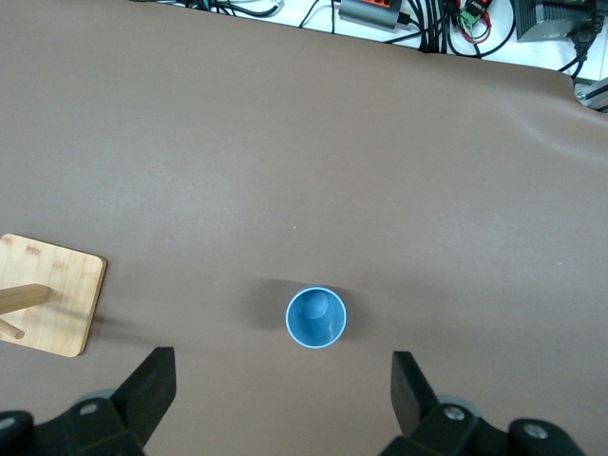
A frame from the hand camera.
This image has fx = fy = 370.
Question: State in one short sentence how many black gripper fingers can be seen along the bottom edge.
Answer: There are two black gripper fingers.

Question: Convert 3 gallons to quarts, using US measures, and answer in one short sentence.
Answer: Three US gallons is 12 quarts.

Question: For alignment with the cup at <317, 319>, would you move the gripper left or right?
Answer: From what I can see, right.

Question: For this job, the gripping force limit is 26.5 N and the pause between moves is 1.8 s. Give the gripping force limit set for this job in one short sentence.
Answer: The gripping force limit is 26.5 N.

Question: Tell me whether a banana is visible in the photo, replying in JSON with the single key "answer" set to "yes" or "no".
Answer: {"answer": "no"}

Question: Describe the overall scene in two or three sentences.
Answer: A blue cup stands on a plain brownish-grey surface, with a light wooden object with pegs partly in view at the left. Two black gripper fingers reach in from the bottom corners. Dark cables and some electronic equipment lie on a white surface along the top edge.

